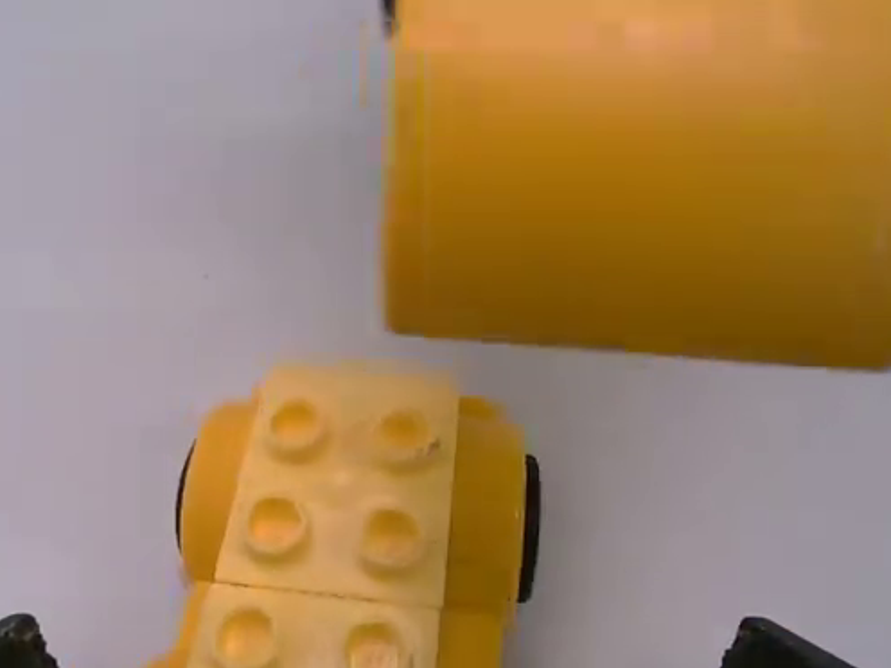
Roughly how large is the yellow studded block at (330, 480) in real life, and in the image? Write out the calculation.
Real size: about 3.1 cm
Edge pixels: (241, 471), (450, 493)
Size in the image = sqrt((450 - 241)^2 + (493 - 471)^2) = 210 px
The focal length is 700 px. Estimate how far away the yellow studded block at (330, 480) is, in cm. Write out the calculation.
Depth = focal length * real size / size in the image = 700 * 3.1 / 210 = 10.3 cm
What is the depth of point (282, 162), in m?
0.210
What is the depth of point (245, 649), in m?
0.090
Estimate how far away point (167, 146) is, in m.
0.217
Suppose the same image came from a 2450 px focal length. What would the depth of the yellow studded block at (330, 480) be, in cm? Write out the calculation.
Depth = focal length * real size / size in the image = 2450 * 3.1 / 210 = 36.2 cm
